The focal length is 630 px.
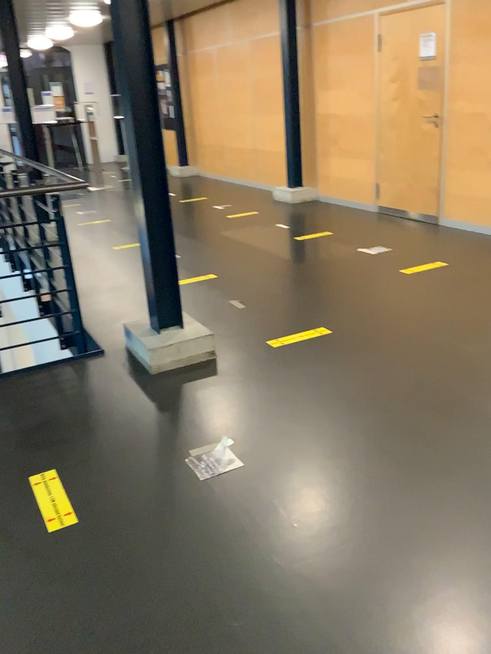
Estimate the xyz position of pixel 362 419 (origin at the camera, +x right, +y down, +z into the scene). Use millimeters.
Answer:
(518, 405, 2801)

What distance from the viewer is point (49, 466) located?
2.59m

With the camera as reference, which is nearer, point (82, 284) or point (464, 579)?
point (464, 579)

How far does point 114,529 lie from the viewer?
2.20m

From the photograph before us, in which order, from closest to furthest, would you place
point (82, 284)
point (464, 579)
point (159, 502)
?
point (464, 579) < point (159, 502) < point (82, 284)

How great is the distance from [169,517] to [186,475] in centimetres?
26

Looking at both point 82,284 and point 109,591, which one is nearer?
point 109,591

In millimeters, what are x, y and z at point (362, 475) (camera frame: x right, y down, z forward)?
(442, 559, 2393)

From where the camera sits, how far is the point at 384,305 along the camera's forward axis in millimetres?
4162

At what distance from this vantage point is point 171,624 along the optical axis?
1.79 m

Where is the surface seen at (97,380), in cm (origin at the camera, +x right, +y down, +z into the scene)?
(-79, 28, 339)

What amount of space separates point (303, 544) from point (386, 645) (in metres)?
0.45

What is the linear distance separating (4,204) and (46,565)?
6.57 feet

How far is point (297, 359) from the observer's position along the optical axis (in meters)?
3.45

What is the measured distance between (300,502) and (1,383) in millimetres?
1918

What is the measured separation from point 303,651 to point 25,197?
8.57ft

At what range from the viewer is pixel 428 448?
99.6 inches

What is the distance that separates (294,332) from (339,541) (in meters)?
1.85

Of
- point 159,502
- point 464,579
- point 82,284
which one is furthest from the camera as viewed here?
point 82,284

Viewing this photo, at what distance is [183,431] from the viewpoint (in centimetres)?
282

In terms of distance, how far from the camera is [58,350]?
12.0ft

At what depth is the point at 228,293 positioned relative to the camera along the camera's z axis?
461 cm
